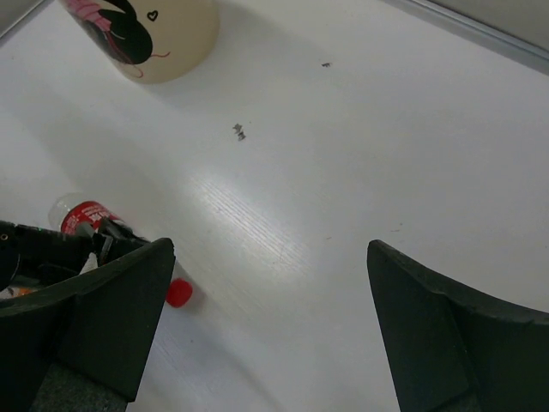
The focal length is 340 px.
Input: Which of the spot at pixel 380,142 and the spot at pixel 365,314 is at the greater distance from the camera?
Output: Measured from the camera, the farther of the spot at pixel 380,142 and the spot at pixel 365,314 is the spot at pixel 380,142.
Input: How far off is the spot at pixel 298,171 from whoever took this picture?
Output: The distance from the camera to the spot at pixel 298,171 comes out to 45.9 centimeters.
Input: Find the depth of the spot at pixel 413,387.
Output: From where the picture was taken, the spot at pixel 413,387 is about 9.7 centimeters away.
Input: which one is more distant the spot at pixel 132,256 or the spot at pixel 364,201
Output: Checking the spot at pixel 132,256 against the spot at pixel 364,201, the farther from the camera turns out to be the spot at pixel 364,201.
